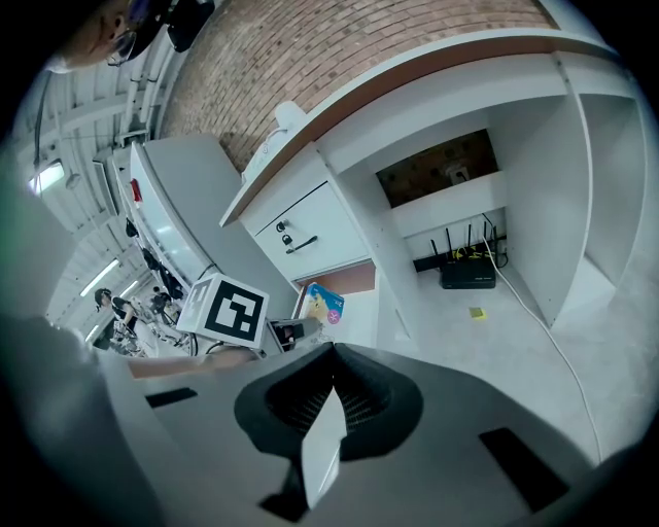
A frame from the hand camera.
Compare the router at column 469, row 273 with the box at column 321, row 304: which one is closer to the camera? the box
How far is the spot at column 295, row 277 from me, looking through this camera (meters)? around 0.511 m
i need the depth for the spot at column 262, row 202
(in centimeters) around 37.4 cm
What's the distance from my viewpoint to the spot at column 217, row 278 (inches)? around 5.1 in
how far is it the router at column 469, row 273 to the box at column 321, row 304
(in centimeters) around 76.1 cm
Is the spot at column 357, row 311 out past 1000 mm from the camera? no
